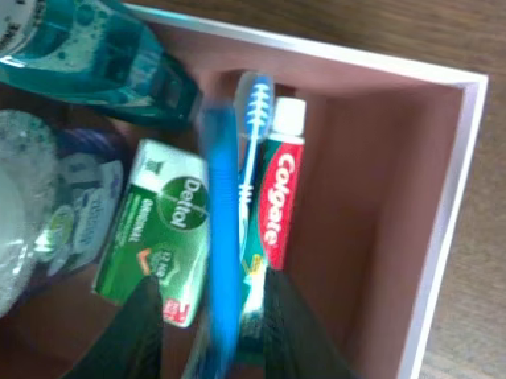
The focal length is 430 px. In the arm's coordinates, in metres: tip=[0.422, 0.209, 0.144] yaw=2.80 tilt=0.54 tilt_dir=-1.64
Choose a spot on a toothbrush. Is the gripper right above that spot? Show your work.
Toothbrush: at (254, 97)
Where the gripper would land: (235, 232)
Offset right in the picture ≈ 0.011 m
Offset up in the picture ≈ 0.069 m
Picture right, in the arm's axes = (cos(yaw), sin(yaw)) = (cos(2.80), sin(2.80)) = (-0.942, 0.335)
Picture up, in the arm's axes = (-sin(yaw), cos(yaw)) = (-0.335, -0.942)
Move = offset right × picture right + offset up × picture up = 0.011 × (-0.942, 0.335) + 0.069 × (-0.335, -0.942) = (-0.033, -0.061) m
Target = tip + move = (0.422, 0.209) + (-0.033, -0.061) = (0.389, 0.148) m
Length of the move = √((-0.033)² + (-0.061)²) = 0.069 m
Lined up (within 0.02 m)? 0.069 ≥ 0.02, so no
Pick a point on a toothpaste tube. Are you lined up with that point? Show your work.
Toothpaste tube: at (271, 210)
Where the gripper would land: (235, 232)
Offset right in the picture ≈ 0.018 m
Offset up in the picture ≈ 0.011 m
Picture right, in the arm's axes = (cos(yaw), sin(yaw)) = (cos(2.80), sin(2.80)) = (-0.942, 0.335)
Picture up, in the arm's axes = (-sin(yaw), cos(yaw)) = (-0.335, -0.942)
Move = offset right × picture right + offset up × picture up = 0.018 × (-0.942, 0.335) + 0.011 × (-0.335, -0.942) = (-0.021, -0.004) m
Target = tip + move = (0.422, 0.209) + (-0.021, -0.004) = (0.401, 0.205) m
Length of the move = √((-0.021)² + (-0.004)²) = 0.021 m
Lined up (within 0.02 m)? 0.021 ≥ 0.02, so no
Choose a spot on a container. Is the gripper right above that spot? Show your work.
Container: at (377, 135)
Where the gripper would land: (235, 232)
Offset right in the picture ≈ 0.076 m
Offset up in the picture ≈ 0.050 m
Picture right, in the arm's axes = (cos(yaw), sin(yaw)) = (cos(2.80), sin(2.80)) = (-0.942, 0.335)
Picture up, in the arm's axes = (-sin(yaw), cos(yaw)) = (-0.335, -0.942)
Move = offset right × picture right + offset up × picture up = 0.076 × (-0.942, 0.335) + 0.050 × (-0.335, -0.942) = (-0.088, -0.022) m
Target = tip + move = (0.422, 0.209) + (-0.088, -0.022) = (0.334, 0.187) m
Length of the move = √((-0.088)² + (-0.022)²) = 0.091 m
Lined up (within 0.02 m)? 0.091 ≥ 0.02, so no
